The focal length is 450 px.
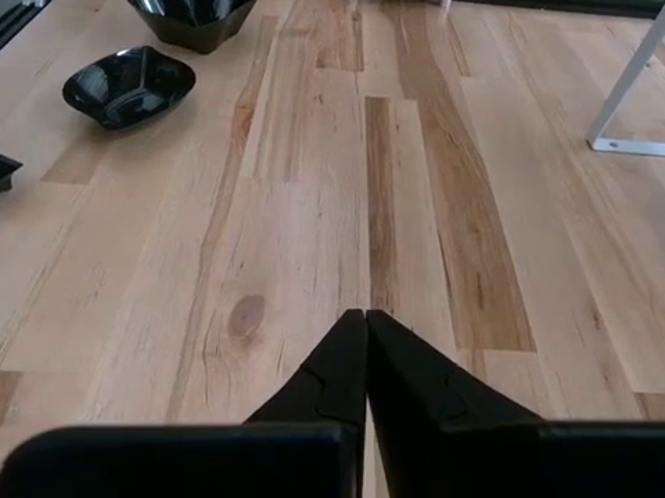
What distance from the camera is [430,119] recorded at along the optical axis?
1.198 ft

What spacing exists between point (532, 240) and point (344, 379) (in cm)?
25.6

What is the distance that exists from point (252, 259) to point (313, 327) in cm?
5.6

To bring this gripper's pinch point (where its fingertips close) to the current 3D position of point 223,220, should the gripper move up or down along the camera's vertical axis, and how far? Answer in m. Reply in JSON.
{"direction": "up", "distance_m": 0.036}

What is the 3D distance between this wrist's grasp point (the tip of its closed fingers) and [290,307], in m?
0.137

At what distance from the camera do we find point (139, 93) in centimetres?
34.6

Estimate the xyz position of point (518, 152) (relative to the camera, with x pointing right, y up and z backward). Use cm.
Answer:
(14.4, 7.5, -34.8)

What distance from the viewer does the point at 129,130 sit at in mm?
325

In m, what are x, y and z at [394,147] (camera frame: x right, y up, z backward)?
(0.047, 0.077, -0.339)

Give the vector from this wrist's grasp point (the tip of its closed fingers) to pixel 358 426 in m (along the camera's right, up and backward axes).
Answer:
(-0.006, -0.004, 0.052)

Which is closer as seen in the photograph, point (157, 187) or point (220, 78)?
point (157, 187)

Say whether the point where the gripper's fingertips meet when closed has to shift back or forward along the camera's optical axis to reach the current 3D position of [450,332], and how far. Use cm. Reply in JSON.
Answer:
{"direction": "forward", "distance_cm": 13.2}

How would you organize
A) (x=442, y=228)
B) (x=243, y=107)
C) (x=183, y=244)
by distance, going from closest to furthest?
(x=183, y=244)
(x=442, y=228)
(x=243, y=107)

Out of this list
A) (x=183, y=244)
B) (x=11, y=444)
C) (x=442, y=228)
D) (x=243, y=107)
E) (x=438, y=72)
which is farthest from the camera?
(x=438, y=72)

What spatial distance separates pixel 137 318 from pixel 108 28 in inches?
13.02

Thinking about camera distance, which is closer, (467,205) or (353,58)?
(467,205)

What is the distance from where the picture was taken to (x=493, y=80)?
414mm

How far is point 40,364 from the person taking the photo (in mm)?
209

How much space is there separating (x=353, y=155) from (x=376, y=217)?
0.063 m

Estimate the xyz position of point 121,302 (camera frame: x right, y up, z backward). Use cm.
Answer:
(-11.2, -2.8, -23.5)

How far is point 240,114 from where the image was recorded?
349mm

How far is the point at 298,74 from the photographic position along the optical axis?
0.393 meters

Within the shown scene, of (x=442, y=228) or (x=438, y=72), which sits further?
(x=438, y=72)

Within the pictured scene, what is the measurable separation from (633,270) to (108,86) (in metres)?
0.388

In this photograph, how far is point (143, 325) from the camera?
227 mm

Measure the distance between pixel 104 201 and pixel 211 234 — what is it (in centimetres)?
7.4

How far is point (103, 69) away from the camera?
0.339 metres
